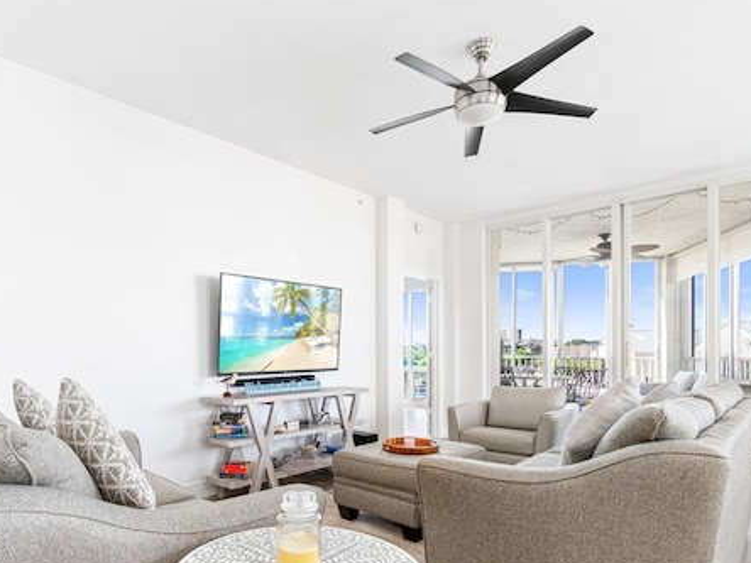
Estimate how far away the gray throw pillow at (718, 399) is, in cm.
224.4
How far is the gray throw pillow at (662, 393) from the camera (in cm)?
302.5
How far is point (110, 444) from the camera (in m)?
1.480
